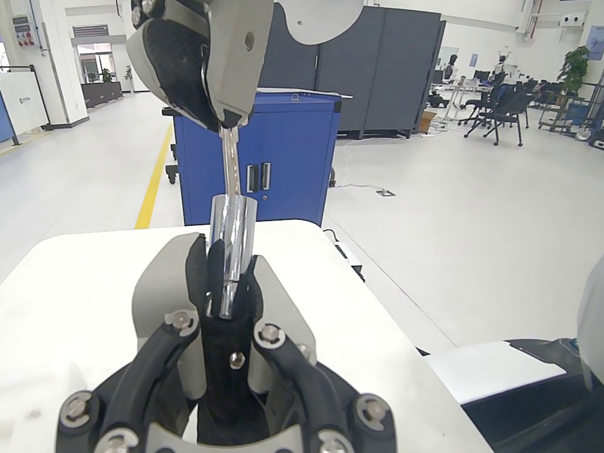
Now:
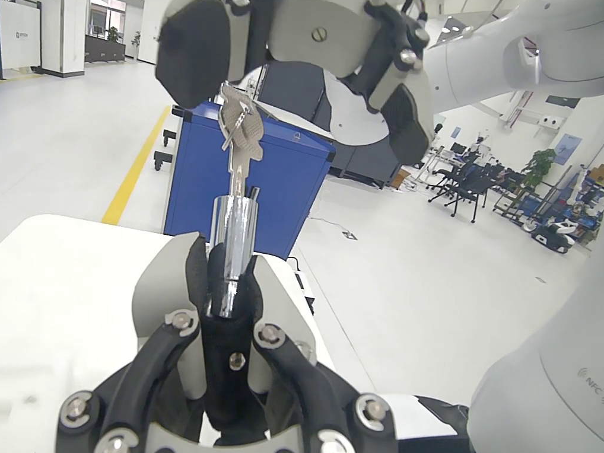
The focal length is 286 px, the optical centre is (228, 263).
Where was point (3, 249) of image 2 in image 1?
[14, 276]
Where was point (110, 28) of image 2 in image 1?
[102, 71]
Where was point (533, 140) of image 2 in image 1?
[559, 44]
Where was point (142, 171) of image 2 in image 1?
[158, 188]
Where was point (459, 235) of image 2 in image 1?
[507, 163]
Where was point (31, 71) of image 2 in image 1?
[42, 130]
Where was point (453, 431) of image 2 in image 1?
[561, 369]
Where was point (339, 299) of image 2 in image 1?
[390, 261]
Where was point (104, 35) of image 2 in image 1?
[99, 79]
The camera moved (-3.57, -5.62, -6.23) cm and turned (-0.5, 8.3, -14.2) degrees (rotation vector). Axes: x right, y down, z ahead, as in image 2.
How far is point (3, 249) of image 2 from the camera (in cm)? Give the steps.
Same point in image 1: (14, 276)
Lens distortion: too large to triangulate
Depth by eye: about 49.3 cm
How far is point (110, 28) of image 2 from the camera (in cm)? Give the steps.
Same point in image 1: (102, 71)
Lens distortion: too large to triangulate
Depth by eye: about 581.1 cm
